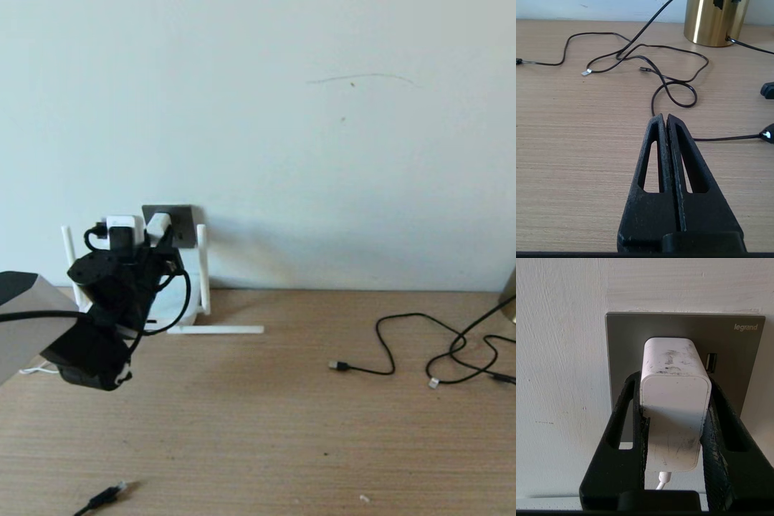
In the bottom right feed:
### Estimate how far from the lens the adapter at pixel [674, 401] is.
9.8 cm

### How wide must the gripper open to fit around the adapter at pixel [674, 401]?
2.8 cm

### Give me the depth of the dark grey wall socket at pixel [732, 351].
13.1 cm

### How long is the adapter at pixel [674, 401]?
7.0 cm

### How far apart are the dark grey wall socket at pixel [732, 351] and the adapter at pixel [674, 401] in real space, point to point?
5.6 cm

